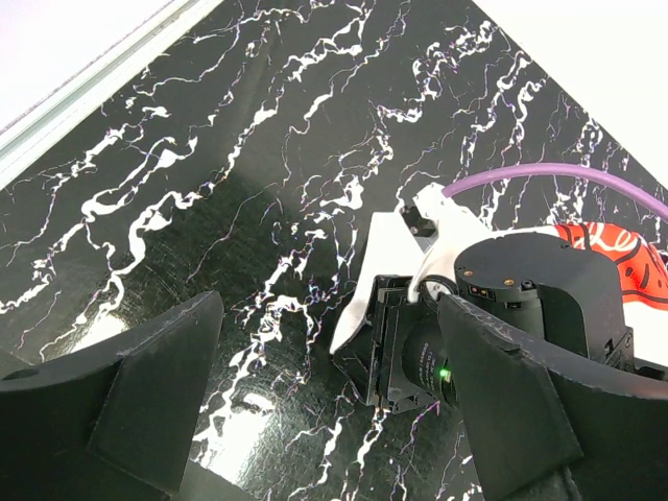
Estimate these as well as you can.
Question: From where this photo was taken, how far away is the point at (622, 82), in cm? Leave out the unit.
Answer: 60.2

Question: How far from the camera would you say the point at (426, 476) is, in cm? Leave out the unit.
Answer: 39.3

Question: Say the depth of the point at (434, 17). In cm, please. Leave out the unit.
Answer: 56.9

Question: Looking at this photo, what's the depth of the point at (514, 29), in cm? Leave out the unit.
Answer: 61.9

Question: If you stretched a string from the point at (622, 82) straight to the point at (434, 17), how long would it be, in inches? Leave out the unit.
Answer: 11.9

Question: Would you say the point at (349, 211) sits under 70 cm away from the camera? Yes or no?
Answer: yes

